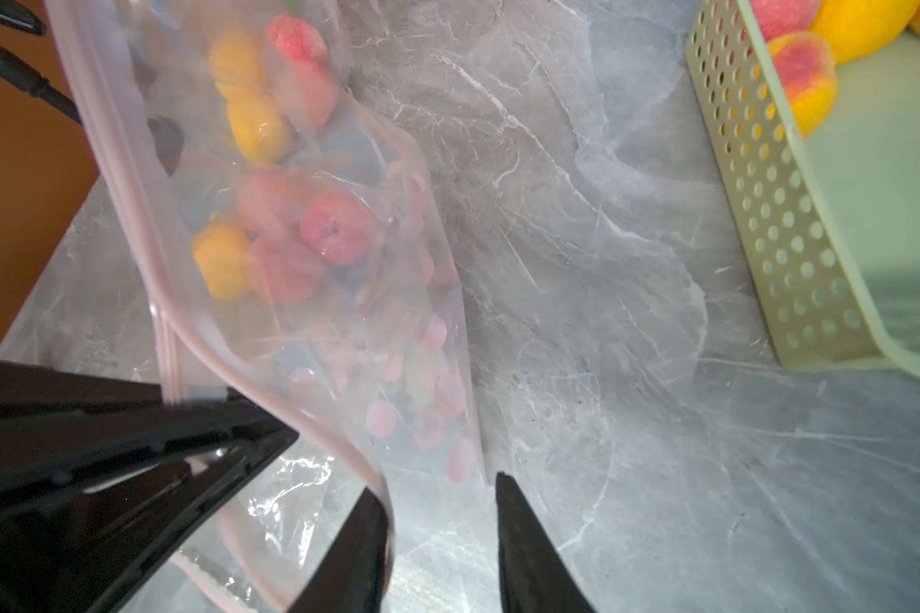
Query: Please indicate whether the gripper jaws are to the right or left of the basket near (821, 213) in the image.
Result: left
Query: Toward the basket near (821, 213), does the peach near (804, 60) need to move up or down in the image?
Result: down
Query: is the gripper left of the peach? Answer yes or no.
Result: Yes
